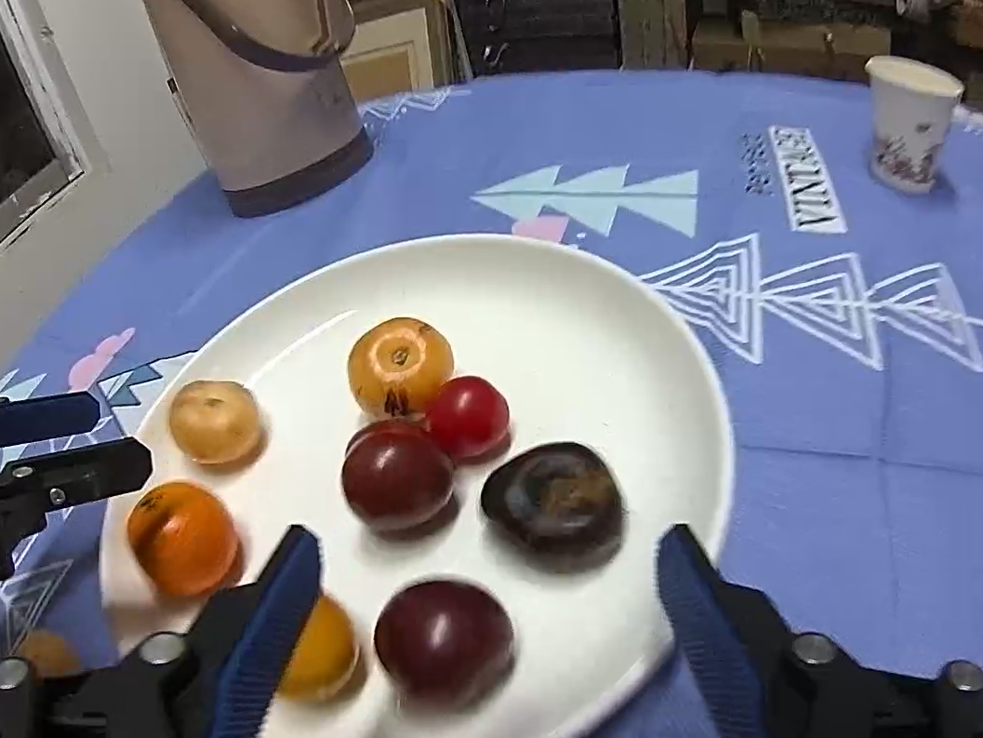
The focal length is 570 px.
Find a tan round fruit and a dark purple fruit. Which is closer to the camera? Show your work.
Tan round fruit: pixel (213, 422), depth: about 23.2 cm
Dark purple fruit: pixel (552, 507), depth: about 17.8 cm
Compare the depths: 17.8 < 23.2
Answer: dark purple fruit
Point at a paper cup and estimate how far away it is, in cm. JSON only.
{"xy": [910, 134], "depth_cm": 27.5}
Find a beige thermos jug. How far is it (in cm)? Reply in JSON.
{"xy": [254, 56], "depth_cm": 36.8}
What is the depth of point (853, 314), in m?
0.24
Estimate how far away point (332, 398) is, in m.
0.27
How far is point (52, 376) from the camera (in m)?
0.38
